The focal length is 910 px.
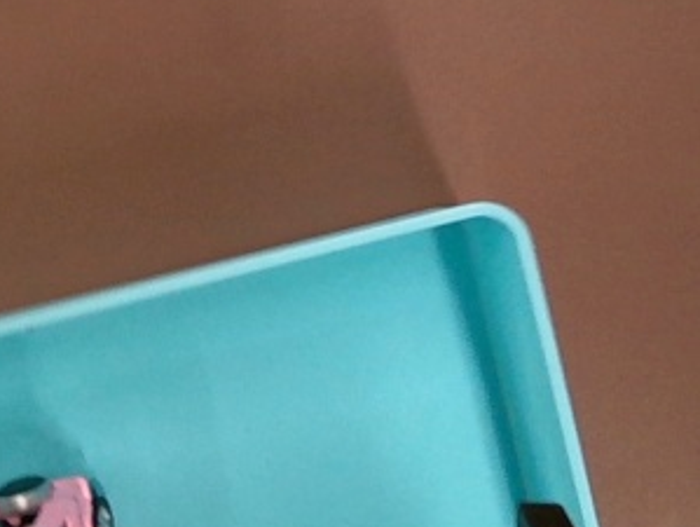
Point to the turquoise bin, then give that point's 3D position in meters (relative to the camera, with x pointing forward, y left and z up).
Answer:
(335, 397), at (0.375, 0.006, -0.054)

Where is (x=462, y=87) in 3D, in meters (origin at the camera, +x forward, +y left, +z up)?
(0.359, -0.045, 0.070)

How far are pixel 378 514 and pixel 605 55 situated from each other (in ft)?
0.680

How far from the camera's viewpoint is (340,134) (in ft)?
1.185

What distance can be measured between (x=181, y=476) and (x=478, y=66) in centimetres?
20.6

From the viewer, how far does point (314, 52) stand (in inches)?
14.03

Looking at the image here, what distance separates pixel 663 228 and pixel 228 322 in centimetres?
18.0

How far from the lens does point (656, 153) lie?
0.364 meters

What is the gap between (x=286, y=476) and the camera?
1.245 ft

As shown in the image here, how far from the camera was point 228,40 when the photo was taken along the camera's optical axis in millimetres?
355

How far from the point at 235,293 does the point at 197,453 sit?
6.8 centimetres

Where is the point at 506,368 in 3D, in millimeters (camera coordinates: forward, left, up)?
(362, -61, -41)

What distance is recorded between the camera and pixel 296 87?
0.358m

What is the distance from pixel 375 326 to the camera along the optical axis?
14.61 inches

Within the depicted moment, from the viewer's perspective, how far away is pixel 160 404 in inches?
14.77
